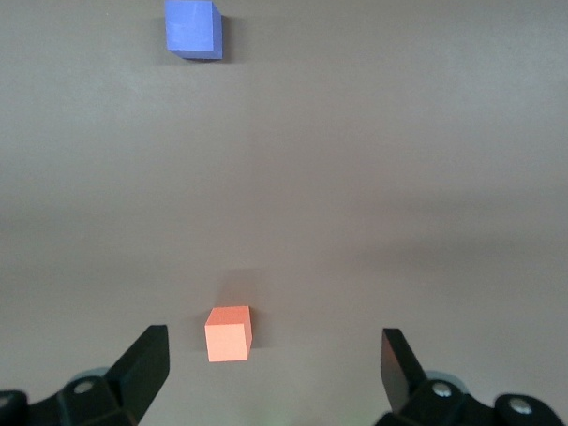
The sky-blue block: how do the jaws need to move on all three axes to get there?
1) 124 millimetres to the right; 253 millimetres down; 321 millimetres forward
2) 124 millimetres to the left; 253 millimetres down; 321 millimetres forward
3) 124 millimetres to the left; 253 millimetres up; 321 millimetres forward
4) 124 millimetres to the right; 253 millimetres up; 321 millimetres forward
3)
